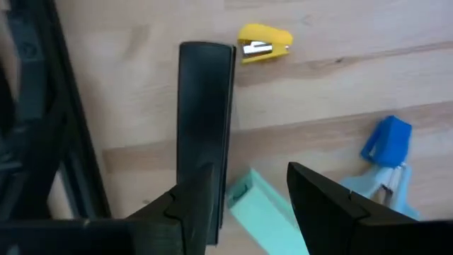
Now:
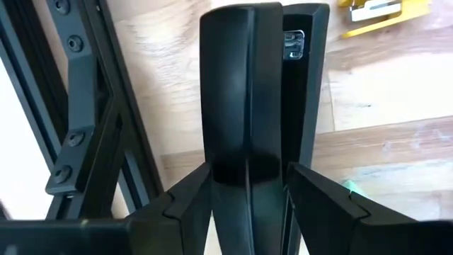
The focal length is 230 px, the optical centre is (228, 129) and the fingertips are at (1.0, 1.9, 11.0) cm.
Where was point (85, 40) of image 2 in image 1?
[38, 48]
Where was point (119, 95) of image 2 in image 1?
[66, 96]
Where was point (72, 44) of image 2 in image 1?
[26, 50]
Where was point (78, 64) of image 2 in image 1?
[30, 68]
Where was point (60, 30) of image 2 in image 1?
[17, 39]
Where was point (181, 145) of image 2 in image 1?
[122, 140]
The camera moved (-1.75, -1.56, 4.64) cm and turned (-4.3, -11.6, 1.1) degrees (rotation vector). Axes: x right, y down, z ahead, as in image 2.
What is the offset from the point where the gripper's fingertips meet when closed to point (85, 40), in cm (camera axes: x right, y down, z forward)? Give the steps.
In image 1: (38, 48)
Lens distortion: small, but there's too little parallax to triangulate reliably
Depth ≈ 13.1 cm
Right of the camera ≈ -8.3 cm
Down from the camera ≈ -5.1 cm
Offset = (right, down, depth) - fingertips = (-8.3, -5.1, 13.1) - (1.0, 1.9, 11.0) = (-9.3, -7.0, 2.1) cm
Between the fingers? no
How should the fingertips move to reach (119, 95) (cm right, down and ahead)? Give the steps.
In image 1: (66, 96)
Lens distortion: small
Corrected for the turn = (66, 96) rotated by (4.3, 11.6, -1.1) degrees = (126, 85)
Disparity in y = 85 - 95 = -10 px
Pixels from centre = 85 - 129 = -44 px
Depth = (focal length · move down - pixels from centre · move ahead) / disparity = (230 · (-1.56) - (-44) · 4.64) / (-10) = (-358.8 - (-204.16)) / (-10) = -154.64 / (-10) = 15.5 cm
Right of the camera = (x - centre x) · depth / focal length = (119 - 228) · 15.5 / 230 = -7.3 cm
Down from the camera = (y - centre y) · depth / focal length = (95 - 129) · 15.5 / 230 = -2.3 cm
Offset = (right, down, depth) - fingertips = (-7.3, -2.3, 15.5) - (1.0, 1.9, 11.0) = (-8.3, -4.2, 4.5) cm
Between the fingers? no
